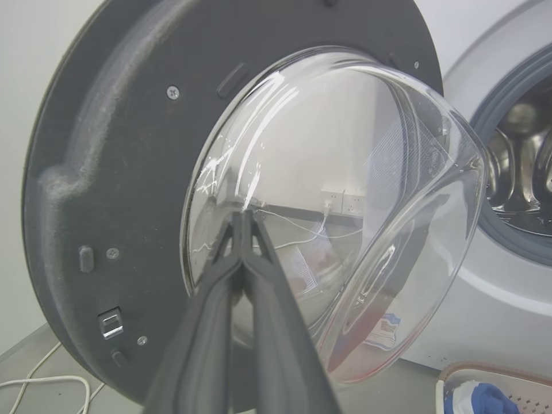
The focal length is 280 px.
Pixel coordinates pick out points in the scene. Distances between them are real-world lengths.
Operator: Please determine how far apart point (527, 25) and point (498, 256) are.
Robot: Estimated: 34.3 cm.
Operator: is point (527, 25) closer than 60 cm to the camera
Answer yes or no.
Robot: yes
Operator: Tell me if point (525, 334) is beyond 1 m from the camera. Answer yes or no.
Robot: no
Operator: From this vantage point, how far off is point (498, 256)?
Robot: Somewhere near 48.6 cm.
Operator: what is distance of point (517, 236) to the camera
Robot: The camera is 46.2 cm from point (517, 236).
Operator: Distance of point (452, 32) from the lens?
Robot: Somewhere near 37.1 cm.
